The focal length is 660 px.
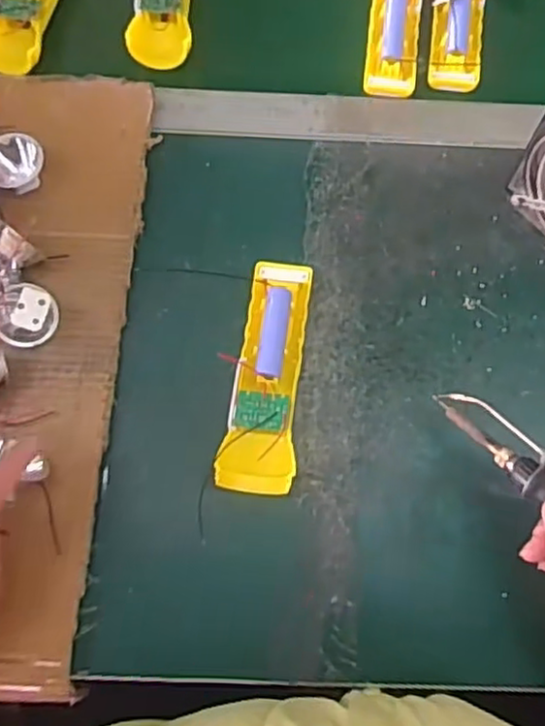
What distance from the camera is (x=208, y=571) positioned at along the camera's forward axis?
18.10 inches

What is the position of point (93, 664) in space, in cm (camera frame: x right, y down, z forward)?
(-11.3, 19.1, 44.9)

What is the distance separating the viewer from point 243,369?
46.0cm

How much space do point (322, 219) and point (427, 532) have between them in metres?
0.244

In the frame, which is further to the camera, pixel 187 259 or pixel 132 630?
pixel 187 259

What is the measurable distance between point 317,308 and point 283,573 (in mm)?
188

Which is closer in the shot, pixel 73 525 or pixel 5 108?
pixel 73 525

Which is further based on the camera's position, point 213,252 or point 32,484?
point 213,252

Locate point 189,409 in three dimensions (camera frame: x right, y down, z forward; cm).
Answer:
(-5.9, 3.2, 48.7)

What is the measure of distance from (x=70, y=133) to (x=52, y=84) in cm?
4.7

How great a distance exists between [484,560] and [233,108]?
394 millimetres

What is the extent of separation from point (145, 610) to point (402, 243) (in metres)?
0.317

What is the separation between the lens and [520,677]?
1.384 feet

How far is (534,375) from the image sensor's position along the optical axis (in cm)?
47.4

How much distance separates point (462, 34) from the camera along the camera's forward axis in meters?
0.522

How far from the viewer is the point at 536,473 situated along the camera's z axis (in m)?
0.380

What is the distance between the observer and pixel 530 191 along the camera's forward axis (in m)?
0.473

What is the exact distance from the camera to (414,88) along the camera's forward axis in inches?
20.97

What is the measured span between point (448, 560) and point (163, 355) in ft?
0.807

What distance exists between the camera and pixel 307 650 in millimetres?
443

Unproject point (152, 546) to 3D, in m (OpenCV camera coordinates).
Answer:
(-0.079, 0.122, 0.464)
